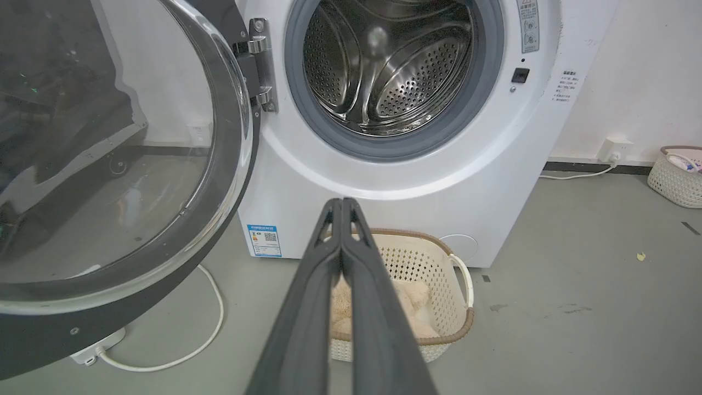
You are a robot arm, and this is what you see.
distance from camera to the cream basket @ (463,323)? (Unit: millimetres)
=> 442 millimetres
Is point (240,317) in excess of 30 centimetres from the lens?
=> yes
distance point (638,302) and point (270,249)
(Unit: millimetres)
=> 924 millimetres
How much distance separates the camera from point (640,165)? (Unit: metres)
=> 1.056 metres
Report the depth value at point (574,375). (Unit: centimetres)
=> 49.8 centimetres
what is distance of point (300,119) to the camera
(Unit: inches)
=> 18.8 inches
